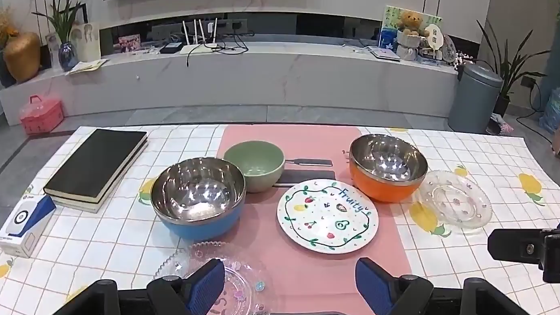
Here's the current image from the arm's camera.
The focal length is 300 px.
Carrying the white fruit-painted plate at (327, 214) to the black book at (97, 165) means a horizontal move to the left in the frame.
If the grey bin at (475, 98) were picked up and set down at the white fruit-painted plate at (327, 214), it would have traveled across the image to the left.
Horizontally in the image, the green bowl at (255, 165) is, relative to the orange steel-lined bowl at (388, 168), to the left.
Along the camera's depth axis, the grey bin at (475, 98) relative to the blue steel-lined bowl at (198, 198) is farther.
the grey bin at (475, 98) is the destination; in depth from the camera, the orange steel-lined bowl at (388, 168) goes farther
In image terms, the vertical direction the orange steel-lined bowl at (388, 168) must move to reach the grey bin at (475, 98) is up.
